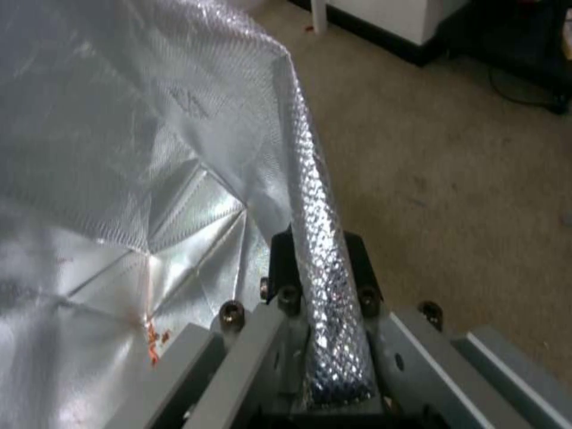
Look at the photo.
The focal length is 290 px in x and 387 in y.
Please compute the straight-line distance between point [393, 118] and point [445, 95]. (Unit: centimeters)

about 17.1 centimeters

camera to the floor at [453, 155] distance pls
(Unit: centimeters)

about 72.4 centimeters

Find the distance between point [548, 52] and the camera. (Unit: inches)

about 29.6 inches

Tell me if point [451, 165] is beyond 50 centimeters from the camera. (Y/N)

Y

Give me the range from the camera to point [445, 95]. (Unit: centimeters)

about 84.4 centimeters

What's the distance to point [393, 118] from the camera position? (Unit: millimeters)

about 830 millimeters

